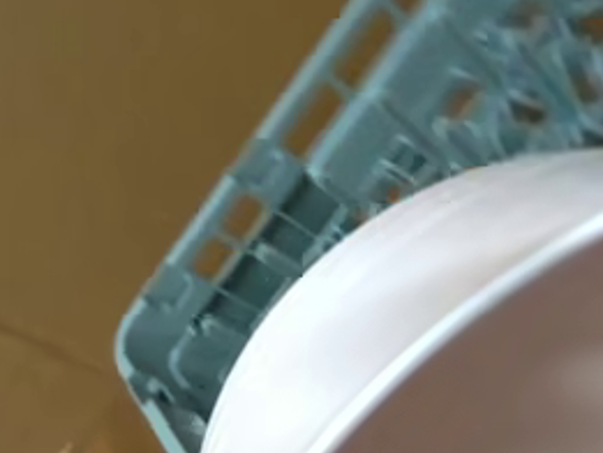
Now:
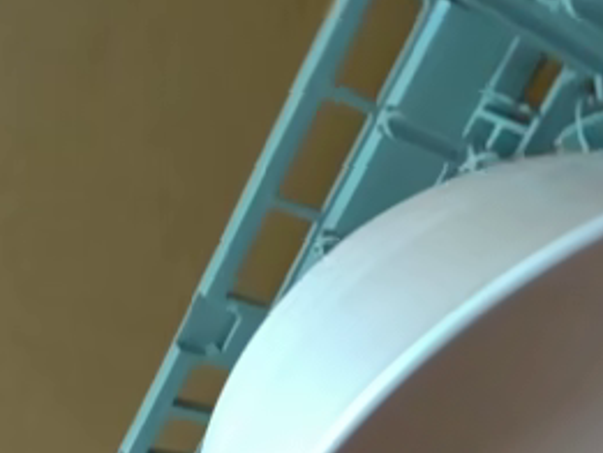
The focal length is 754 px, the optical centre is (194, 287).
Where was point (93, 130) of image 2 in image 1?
[172, 8]
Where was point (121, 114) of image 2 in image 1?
[196, 0]
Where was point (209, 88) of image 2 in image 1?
out of view
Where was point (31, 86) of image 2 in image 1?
out of view
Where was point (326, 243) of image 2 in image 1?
[356, 117]
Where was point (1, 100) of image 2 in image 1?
out of view
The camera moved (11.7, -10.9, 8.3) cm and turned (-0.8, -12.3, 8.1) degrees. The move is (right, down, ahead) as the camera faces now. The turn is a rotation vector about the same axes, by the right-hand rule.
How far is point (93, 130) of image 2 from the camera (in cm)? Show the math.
Match in image 1: (172, 8)
Lens distortion: small
Corrected for the turn = (172, 8) rotated by (0.8, 12.3, -8.1) degrees = (294, -13)
Disparity in x = 294 - 93 = 201 px
Pixels from centre = 294 - 194 = 100 px
Depth = (focal length * move right - pixels from centre * move ahead) / disparity = (754 * 11.7 - 100 * 8.3) / 201 = (8821.8 - 830) / 201 = 7991.8 / 201 = 39.8 cm
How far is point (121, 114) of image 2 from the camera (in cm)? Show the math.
Match in image 1: (196, 0)
Lens distortion: small
Corrected for the turn = (196, 0) rotated by (0.8, 12.3, -8.1) degrees = (318, -26)
Disparity in x = 318 - 121 = 197 px
Pixels from centre = 318 - 194 = 124 px
Depth = (focal length * move right - pixels from centre * move ahead) / disparity = (754 * 11.7 - 124 * 8.3) / 197 = (8821.8 - 1029.2) / 197 = 7792.6 / 197 = 39.6 cm
